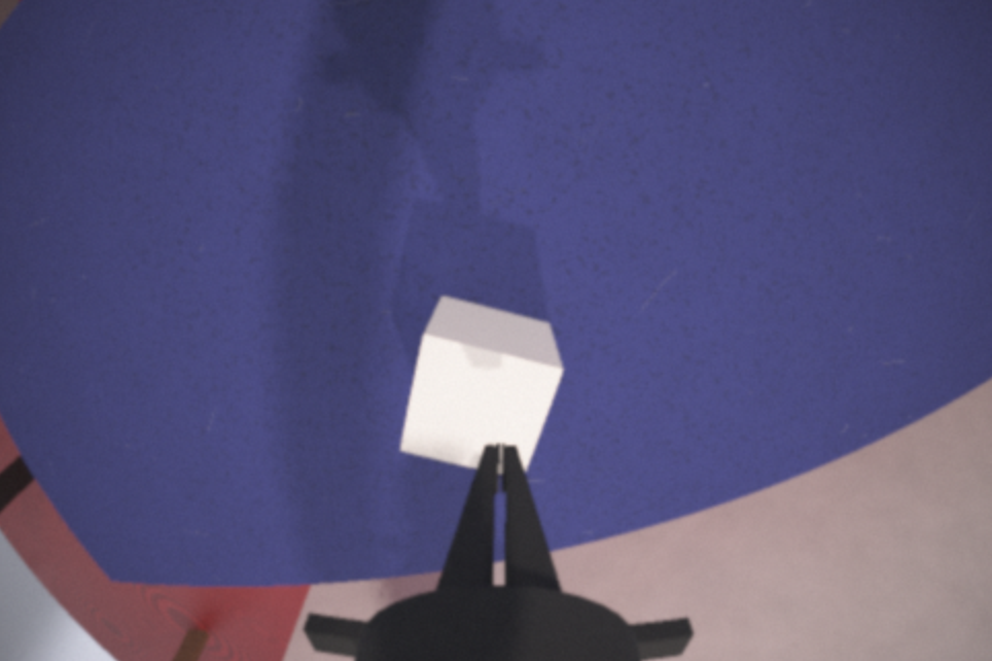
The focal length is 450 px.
For pointing at the cube, the required shift in the wrist image is up.
The horizontal and vertical correction to target the point at <194, 338> is 19 centimeters left and 1 centimeter up.
Relative to the jaws, the side-to-side position of the point at <655, 130> is 7 centimeters right.
